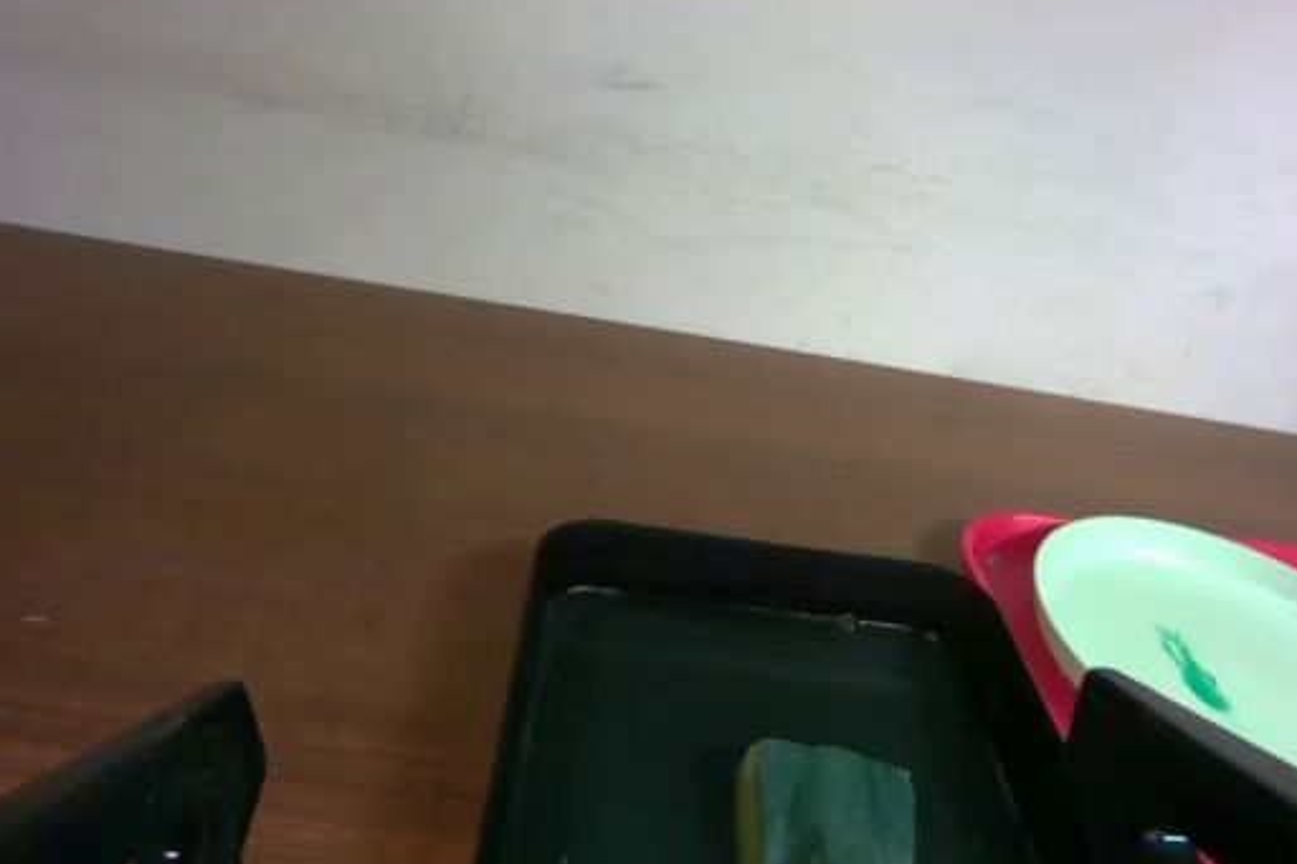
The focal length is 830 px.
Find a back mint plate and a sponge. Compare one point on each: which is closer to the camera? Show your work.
Back mint plate: at (1240, 657), depth ≈ 39.0 cm
Sponge: at (834, 809), depth ≈ 25.8 cm
Depths: 25.8 < 39.0
Answer: sponge
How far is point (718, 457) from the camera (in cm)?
47.7
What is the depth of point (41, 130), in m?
0.56
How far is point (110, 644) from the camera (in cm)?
29.5
